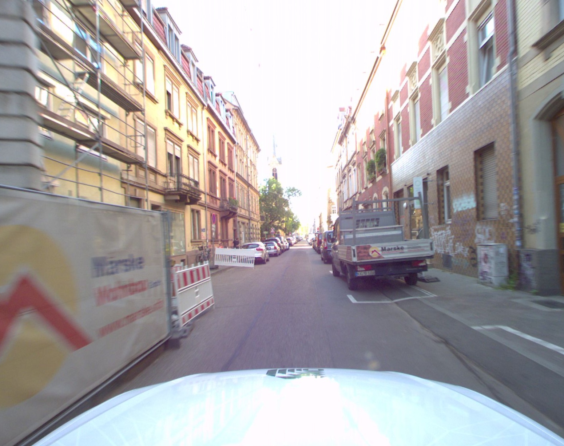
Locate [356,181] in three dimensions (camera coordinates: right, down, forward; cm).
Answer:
(701, -379, 3311)

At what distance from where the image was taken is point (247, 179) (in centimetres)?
4446

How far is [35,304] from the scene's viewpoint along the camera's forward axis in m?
2.70

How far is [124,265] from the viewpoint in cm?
403

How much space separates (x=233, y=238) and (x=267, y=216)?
1228 inches

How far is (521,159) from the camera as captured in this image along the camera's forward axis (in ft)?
26.0

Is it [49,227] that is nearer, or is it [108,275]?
[49,227]

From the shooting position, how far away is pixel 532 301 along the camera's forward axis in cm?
658

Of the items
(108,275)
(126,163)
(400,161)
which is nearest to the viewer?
(108,275)

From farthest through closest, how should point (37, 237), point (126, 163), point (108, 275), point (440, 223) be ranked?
point (126, 163) → point (440, 223) → point (108, 275) → point (37, 237)

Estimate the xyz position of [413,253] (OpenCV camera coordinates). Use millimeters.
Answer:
(3344, 780, 8882)

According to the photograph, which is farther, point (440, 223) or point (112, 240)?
point (440, 223)

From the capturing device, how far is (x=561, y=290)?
281 inches

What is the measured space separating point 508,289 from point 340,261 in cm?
502

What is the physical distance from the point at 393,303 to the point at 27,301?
6808 mm

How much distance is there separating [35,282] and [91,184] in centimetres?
834

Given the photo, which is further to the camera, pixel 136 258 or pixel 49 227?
pixel 136 258

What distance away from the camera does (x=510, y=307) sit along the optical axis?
6.23 meters

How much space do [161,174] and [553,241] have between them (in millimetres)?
15813

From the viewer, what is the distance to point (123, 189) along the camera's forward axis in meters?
13.8

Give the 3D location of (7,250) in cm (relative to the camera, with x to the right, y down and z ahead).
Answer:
(-191, 19, 249)

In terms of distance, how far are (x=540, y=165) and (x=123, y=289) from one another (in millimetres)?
8290

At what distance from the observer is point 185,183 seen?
18071 millimetres
